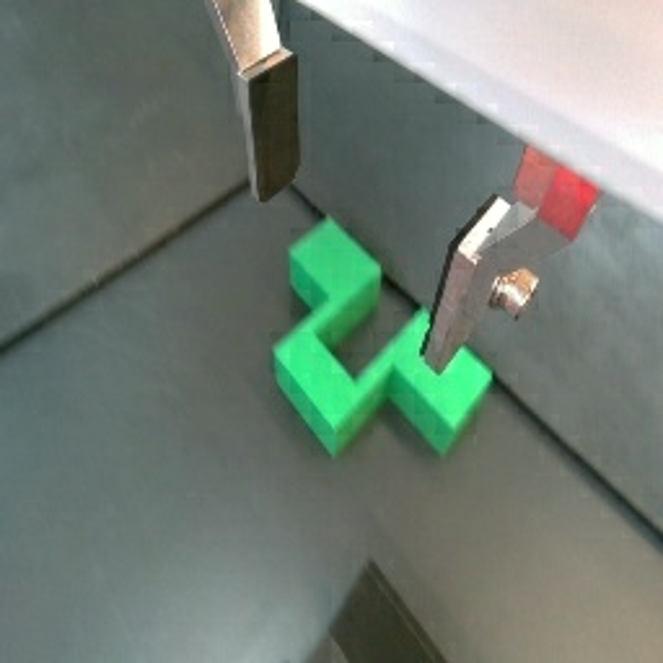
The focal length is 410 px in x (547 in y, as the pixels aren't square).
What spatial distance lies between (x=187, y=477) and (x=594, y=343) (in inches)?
10.85

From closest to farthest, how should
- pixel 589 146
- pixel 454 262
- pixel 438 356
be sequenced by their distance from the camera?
pixel 589 146, pixel 454 262, pixel 438 356

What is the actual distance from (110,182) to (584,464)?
1.294ft

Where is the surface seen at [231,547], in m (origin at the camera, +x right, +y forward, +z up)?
(-0.056, 0.244, -0.097)

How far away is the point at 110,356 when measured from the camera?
0.308 meters

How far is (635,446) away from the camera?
252mm

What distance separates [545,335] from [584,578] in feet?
0.382

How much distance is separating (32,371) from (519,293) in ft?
1.088

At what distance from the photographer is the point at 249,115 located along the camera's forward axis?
0.149 m

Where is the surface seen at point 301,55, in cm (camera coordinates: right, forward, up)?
(-2.1, 39.4, 20.4)

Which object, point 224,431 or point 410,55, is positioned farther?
point 224,431

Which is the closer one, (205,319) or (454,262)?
(454,262)

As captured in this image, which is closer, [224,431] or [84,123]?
[224,431]

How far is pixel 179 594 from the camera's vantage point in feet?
0.760

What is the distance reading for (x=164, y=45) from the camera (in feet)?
1.151

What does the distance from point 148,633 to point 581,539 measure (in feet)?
0.852

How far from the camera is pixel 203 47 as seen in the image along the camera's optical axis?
14.53 inches

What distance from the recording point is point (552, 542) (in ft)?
0.813

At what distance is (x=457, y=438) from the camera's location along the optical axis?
280 millimetres

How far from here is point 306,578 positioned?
237 millimetres

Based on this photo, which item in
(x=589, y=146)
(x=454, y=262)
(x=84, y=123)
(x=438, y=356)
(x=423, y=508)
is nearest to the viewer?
(x=589, y=146)

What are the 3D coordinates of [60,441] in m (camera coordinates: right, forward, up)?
(-0.180, 0.275, -0.055)

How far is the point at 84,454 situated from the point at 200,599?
113 mm
